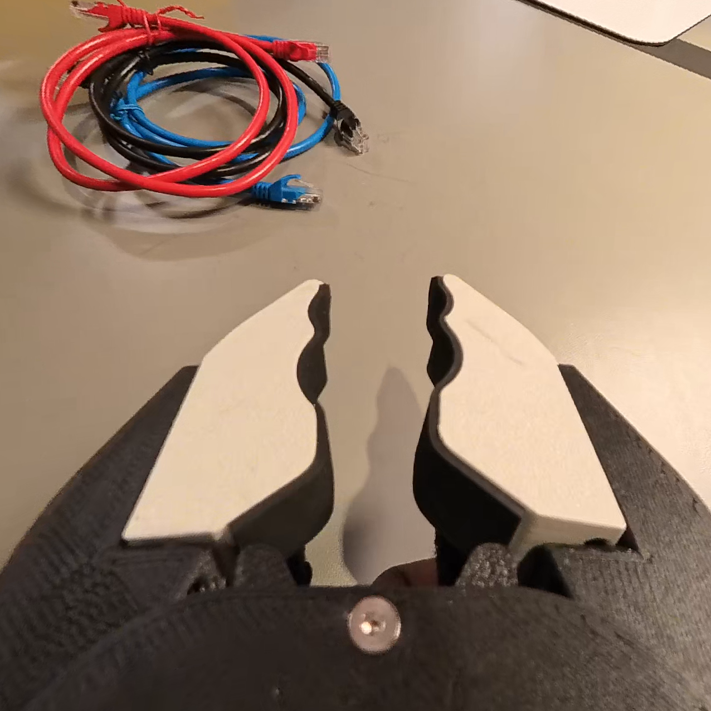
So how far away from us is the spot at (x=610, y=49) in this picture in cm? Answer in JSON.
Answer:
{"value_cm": 34.1}
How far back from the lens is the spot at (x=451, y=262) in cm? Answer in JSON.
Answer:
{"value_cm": 23.1}
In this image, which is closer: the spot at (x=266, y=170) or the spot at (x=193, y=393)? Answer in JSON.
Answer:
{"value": "spot at (x=193, y=393)"}
